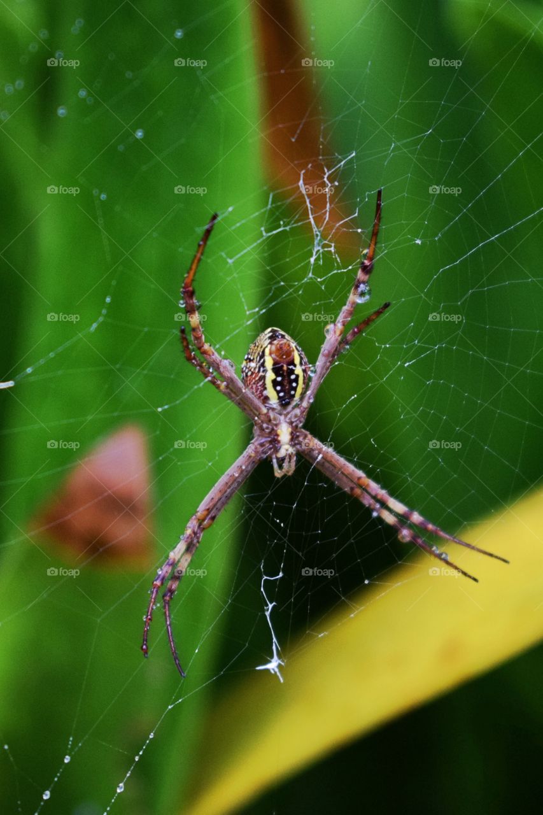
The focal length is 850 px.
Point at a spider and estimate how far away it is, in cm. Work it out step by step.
Pixel: (284, 428)
Endpoints: (183, 675), (379, 190)
Size in pixels = sqrt((379 - 183)**2 + (675 - 190)**2) = 523 px
True size ~ 4.8 cm
Depth = focal length * true size / size in pixels = 850 * 4.8 / 523 = 7.8 cm
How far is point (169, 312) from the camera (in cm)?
7.0
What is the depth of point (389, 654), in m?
0.075
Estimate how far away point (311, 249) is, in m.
0.077
